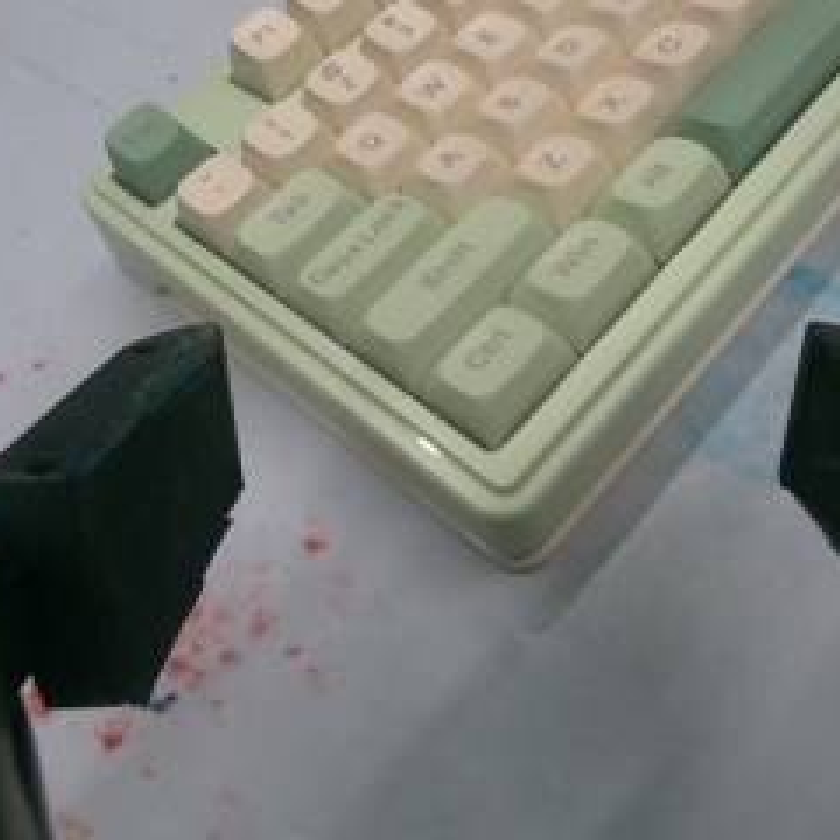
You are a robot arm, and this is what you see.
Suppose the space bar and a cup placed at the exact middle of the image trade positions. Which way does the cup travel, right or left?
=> right
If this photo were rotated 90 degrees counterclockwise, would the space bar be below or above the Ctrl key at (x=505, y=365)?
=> above
